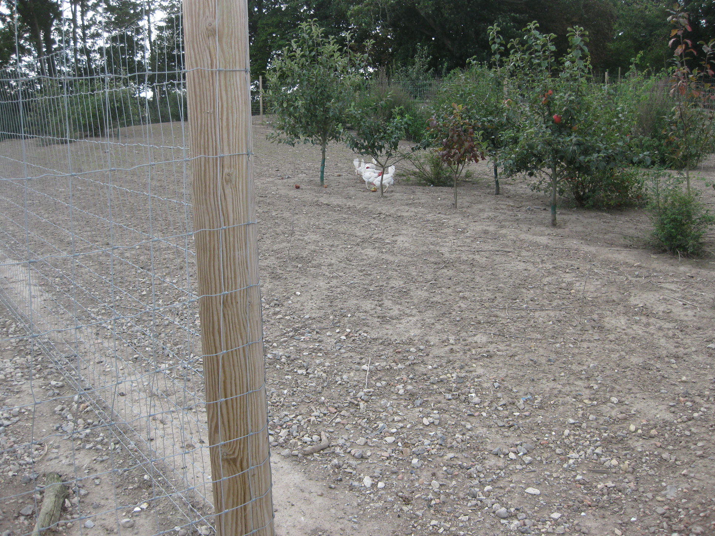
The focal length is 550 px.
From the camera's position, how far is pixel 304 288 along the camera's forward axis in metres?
4.88

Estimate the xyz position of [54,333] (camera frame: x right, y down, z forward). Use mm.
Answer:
(-2244, 483, 4050)

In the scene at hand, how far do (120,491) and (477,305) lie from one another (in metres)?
2.95

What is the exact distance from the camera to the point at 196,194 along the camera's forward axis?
1744mm

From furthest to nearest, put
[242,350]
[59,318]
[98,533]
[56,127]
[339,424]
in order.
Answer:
[56,127]
[59,318]
[339,424]
[98,533]
[242,350]

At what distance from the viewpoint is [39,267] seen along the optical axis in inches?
211

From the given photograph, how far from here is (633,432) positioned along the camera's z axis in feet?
9.74

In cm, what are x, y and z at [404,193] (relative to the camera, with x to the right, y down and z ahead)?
(74, -118, 862)

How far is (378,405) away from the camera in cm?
327

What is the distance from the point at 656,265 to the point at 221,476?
4676mm

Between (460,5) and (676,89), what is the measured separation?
19.1 metres

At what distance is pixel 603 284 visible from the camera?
473 cm

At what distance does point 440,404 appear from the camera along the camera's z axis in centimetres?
326

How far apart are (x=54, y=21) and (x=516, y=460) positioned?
14506mm

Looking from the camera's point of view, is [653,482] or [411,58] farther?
[411,58]

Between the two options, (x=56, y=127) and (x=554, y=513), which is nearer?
(x=554, y=513)

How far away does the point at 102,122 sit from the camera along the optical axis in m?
6.51

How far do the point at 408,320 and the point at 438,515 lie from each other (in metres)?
1.94

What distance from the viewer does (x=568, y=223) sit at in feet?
21.7

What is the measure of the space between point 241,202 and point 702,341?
11.5 ft

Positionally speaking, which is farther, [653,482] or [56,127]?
[56,127]

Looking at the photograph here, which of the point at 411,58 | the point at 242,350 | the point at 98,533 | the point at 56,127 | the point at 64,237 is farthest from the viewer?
the point at 411,58

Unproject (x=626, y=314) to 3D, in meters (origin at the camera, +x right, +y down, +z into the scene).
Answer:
(2.07, 0.36, 4.20)
